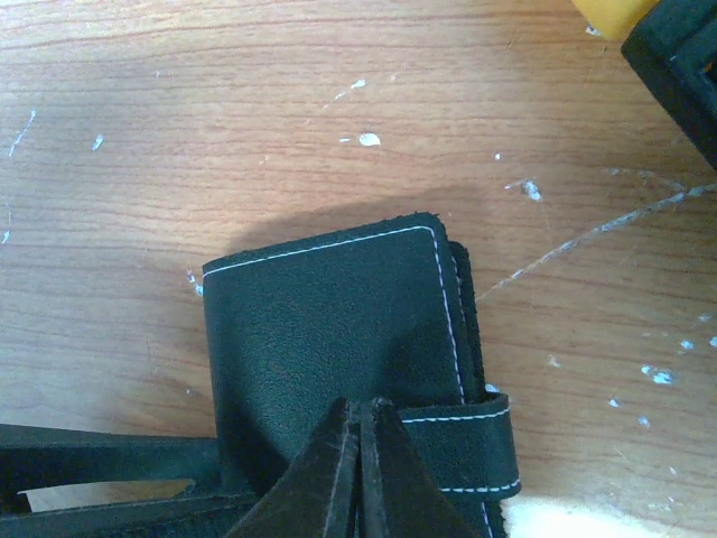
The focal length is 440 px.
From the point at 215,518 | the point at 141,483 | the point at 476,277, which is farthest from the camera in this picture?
the point at 141,483

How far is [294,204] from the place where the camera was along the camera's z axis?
13.8 centimetres

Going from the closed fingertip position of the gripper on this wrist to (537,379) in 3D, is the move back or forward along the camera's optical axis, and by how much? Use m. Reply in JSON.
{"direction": "forward", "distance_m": 0.020}

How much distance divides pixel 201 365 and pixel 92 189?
0.078 metres

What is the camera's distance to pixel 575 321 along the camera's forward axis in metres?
0.114

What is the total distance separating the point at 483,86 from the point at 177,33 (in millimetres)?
109

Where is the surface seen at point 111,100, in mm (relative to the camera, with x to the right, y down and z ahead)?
(-91, -62, 160)

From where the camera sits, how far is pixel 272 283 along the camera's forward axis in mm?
118

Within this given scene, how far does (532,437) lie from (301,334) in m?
0.067

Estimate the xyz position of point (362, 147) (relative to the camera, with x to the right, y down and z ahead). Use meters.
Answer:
(0.001, -0.036, 0.133)

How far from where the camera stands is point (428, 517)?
5.1 centimetres

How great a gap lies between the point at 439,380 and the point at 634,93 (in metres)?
0.090

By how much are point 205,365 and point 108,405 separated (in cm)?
4.2

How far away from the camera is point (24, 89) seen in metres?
0.173

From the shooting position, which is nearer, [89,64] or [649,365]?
[649,365]

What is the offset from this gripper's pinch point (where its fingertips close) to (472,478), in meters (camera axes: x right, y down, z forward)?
(0.025, 0.015, 0.004)

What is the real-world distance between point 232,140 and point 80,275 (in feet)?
0.249

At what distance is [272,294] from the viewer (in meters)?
0.118

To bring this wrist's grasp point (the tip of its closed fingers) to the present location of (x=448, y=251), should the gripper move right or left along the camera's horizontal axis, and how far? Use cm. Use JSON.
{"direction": "right", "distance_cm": 2.0}

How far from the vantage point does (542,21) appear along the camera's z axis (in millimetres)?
121

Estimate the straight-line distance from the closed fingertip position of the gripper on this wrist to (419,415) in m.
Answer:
0.015

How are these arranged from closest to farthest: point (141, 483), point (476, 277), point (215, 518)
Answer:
1. point (215, 518)
2. point (476, 277)
3. point (141, 483)

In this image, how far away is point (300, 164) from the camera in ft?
0.453

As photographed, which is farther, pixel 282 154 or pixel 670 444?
pixel 282 154

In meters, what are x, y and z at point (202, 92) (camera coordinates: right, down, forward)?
(-0.054, -0.060, 0.150)

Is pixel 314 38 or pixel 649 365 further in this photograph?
pixel 314 38

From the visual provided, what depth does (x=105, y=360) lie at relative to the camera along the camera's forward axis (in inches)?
6.03
